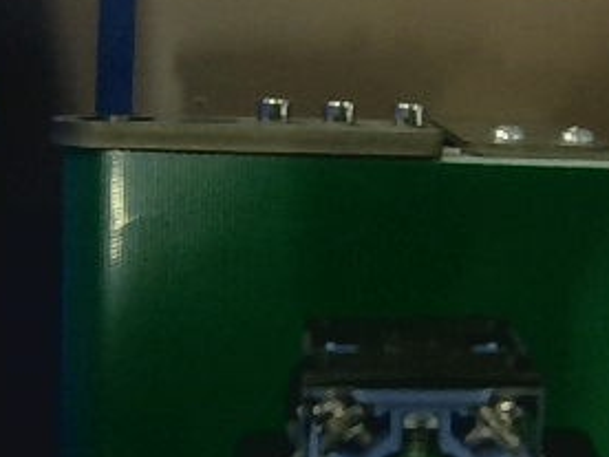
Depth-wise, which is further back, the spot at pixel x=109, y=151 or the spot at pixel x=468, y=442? the spot at pixel x=109, y=151
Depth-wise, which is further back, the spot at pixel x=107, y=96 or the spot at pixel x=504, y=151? the spot at pixel x=107, y=96
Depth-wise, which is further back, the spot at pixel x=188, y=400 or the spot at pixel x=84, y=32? the spot at pixel x=84, y=32
